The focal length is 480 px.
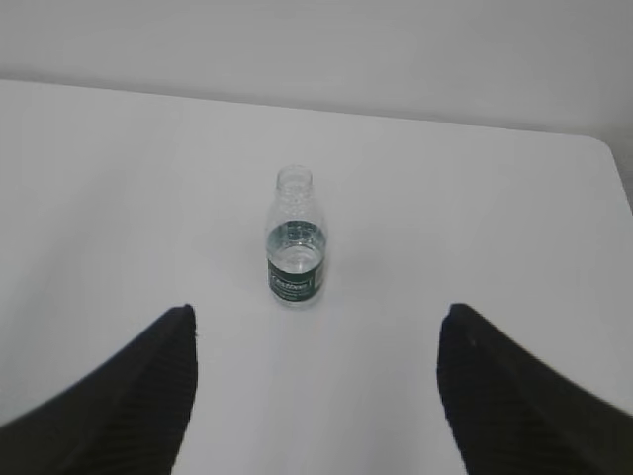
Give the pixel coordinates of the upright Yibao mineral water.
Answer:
(295, 240)

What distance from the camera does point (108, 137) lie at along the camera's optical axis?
0.652 m

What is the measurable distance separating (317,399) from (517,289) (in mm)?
246

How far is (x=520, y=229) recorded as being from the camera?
0.576 meters

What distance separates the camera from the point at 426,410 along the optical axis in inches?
17.52

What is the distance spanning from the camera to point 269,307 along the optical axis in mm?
505

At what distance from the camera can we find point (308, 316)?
49.9 cm

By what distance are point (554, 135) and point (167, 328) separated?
0.695 meters

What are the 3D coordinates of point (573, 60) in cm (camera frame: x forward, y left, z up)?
(61.4, -31.8, 20.1)

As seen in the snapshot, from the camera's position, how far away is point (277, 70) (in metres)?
0.682

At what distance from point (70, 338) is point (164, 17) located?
1.357 feet

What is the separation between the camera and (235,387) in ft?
1.487

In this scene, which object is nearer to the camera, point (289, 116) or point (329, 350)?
point (329, 350)

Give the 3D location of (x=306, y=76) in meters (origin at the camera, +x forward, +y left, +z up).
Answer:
(0.685, 0.018, 0.203)

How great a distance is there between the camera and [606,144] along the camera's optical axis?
67.3cm

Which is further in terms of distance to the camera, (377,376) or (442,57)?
(442,57)

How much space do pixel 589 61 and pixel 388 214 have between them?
1.044 ft
